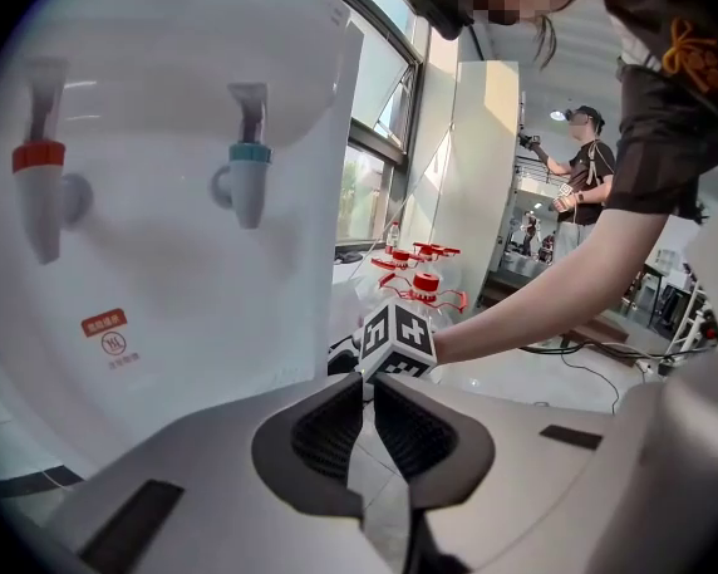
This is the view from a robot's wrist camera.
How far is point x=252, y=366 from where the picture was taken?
6.9 inches

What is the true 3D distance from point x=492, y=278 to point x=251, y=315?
88.6 inches

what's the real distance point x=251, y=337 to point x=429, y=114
63.3 inches

